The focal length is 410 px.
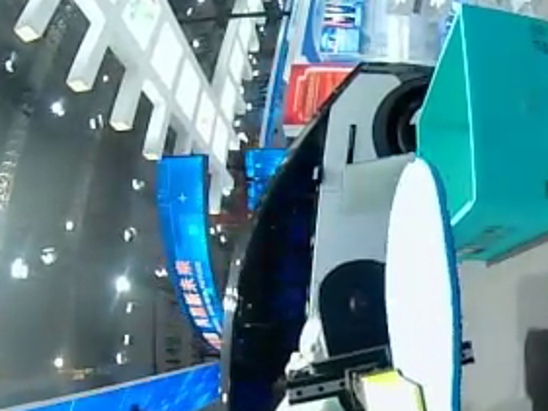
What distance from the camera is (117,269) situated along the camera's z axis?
6.22m

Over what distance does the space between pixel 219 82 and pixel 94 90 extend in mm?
2414

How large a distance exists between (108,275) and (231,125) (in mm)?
3339

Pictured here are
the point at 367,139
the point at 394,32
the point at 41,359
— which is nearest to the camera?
the point at 367,139

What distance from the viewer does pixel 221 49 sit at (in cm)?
736.0

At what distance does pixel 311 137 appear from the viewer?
295.8cm

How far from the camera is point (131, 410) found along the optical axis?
5.80 meters

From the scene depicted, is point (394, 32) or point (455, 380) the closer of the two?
point (455, 380)

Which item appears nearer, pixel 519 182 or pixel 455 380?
pixel 455 380

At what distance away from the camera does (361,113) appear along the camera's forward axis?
295.3 centimetres

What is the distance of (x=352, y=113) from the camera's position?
2.97m

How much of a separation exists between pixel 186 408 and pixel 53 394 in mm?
2481

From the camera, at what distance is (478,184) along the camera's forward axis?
0.40 m

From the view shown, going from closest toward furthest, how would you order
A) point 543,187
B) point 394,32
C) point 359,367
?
1. point 359,367
2. point 543,187
3. point 394,32

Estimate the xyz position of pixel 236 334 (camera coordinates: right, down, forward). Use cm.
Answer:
(-27.6, 85.5, 273.7)

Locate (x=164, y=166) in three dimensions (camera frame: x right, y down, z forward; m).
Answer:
(-1.794, -0.671, 6.597)

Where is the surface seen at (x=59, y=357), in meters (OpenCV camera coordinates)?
(-3.249, 1.919, 5.156)

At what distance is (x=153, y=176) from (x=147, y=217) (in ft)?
2.22

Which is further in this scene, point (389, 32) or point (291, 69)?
point (291, 69)

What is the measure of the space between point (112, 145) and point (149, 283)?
7.612 ft

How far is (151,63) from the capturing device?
21.549 ft

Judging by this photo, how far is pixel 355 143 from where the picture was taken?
2.89 m

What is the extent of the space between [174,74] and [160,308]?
3988 millimetres
